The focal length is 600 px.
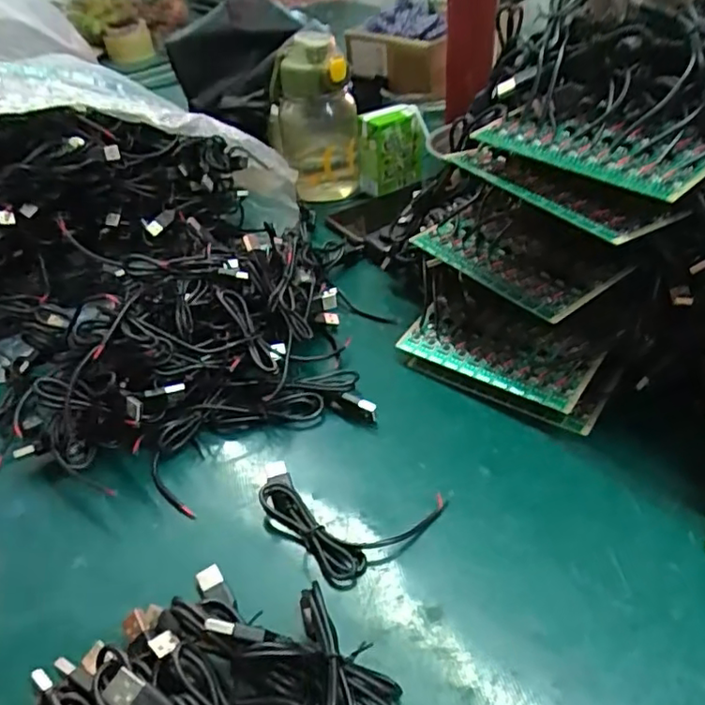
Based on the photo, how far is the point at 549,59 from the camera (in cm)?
40.2

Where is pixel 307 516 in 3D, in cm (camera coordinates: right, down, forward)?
(-2.8, 10.1, 36.9)

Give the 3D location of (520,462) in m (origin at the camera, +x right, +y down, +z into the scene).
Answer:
(0.112, 0.073, 0.397)

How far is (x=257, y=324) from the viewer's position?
1.521ft

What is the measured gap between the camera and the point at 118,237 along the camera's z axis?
61.8 cm

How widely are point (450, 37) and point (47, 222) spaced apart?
1.900 ft

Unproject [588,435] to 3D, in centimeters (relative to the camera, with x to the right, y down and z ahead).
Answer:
(16.2, 5.7, 40.9)

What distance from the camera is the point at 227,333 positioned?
0.43 metres

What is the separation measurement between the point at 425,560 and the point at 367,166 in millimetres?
490

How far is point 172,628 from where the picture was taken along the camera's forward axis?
29.8 centimetres

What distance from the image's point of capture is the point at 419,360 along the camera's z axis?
47.5 centimetres

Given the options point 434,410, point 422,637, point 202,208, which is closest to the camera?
point 422,637

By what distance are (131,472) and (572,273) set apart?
13.17 inches

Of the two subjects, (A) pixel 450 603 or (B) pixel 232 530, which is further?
(B) pixel 232 530

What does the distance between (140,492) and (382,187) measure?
1.475ft

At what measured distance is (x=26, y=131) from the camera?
56.0 centimetres

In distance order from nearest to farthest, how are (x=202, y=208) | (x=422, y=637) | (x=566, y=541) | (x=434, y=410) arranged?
1. (x=422, y=637)
2. (x=566, y=541)
3. (x=434, y=410)
4. (x=202, y=208)

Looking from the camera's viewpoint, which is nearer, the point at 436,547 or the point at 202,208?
the point at 436,547

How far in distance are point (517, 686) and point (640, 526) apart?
0.414ft

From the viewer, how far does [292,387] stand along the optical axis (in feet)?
1.45

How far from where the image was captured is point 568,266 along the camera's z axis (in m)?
0.43

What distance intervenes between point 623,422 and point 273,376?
0.25 metres

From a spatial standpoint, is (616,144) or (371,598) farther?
(616,144)
